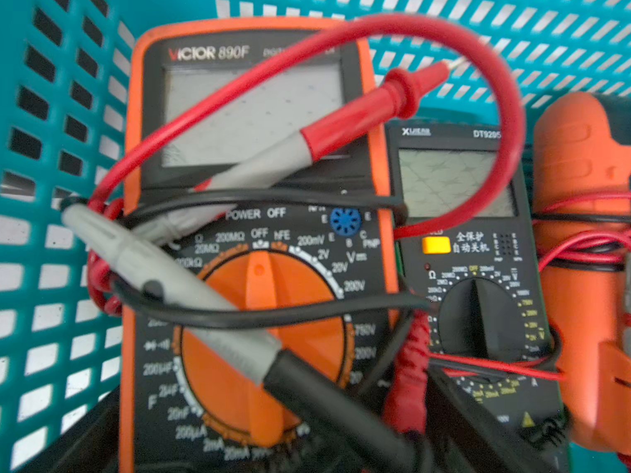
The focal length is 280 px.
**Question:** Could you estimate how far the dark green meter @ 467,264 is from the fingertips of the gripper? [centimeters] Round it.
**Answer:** 11

